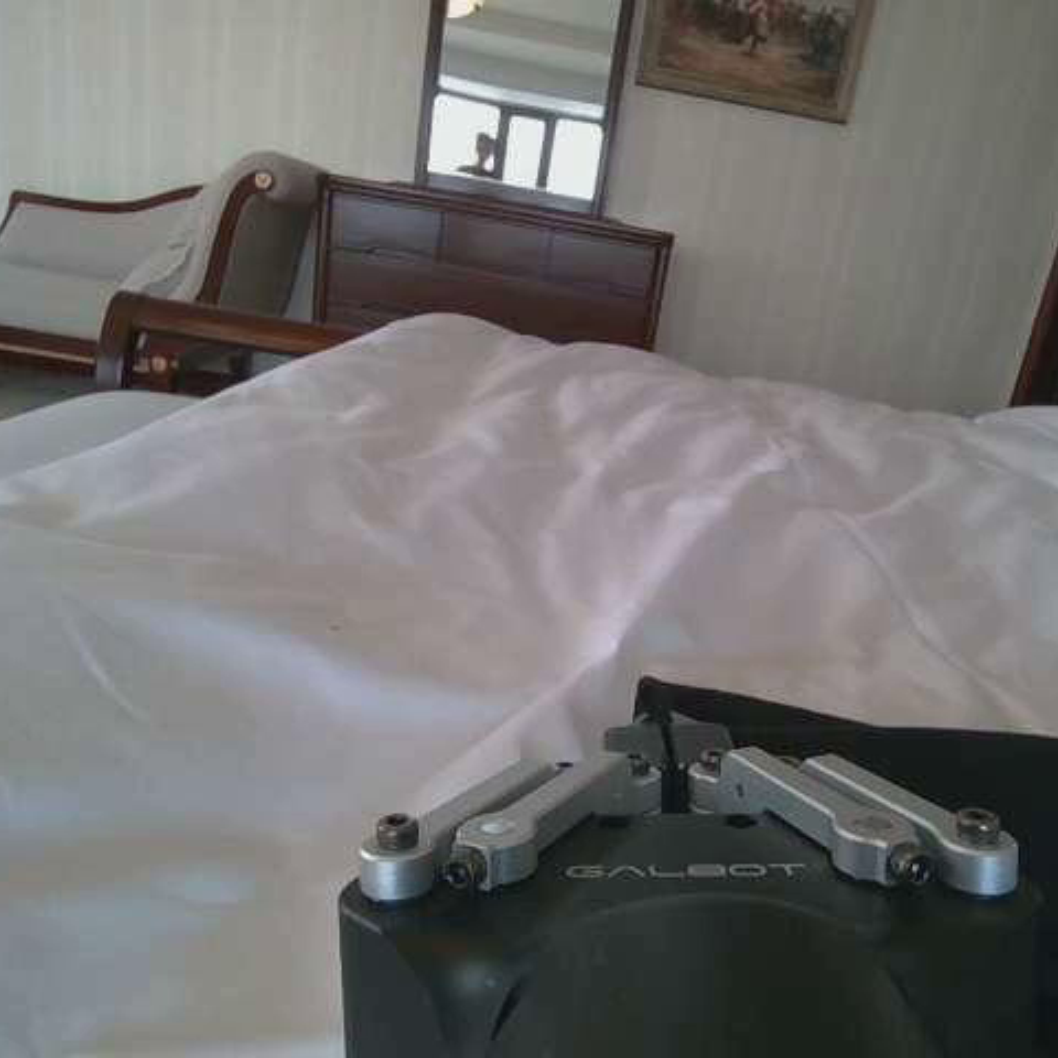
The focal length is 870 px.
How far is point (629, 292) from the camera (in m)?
2.906
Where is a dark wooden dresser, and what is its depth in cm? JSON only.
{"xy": [404, 252], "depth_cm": 282.7}
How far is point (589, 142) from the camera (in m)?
3.165
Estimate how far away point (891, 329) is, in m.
3.475
